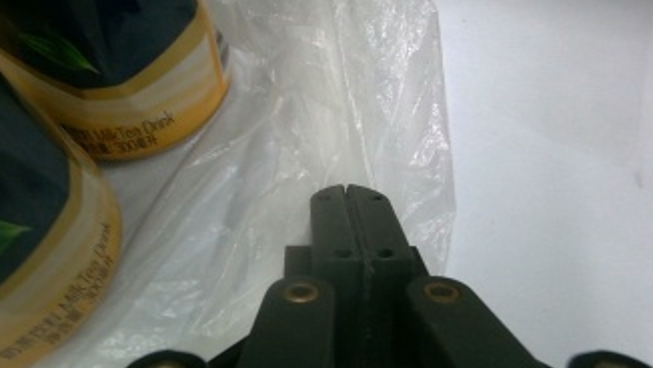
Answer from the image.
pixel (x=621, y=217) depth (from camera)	13.1 cm
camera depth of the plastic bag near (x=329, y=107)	13.4 cm
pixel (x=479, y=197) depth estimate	13.0 cm
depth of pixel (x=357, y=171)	12.0 cm
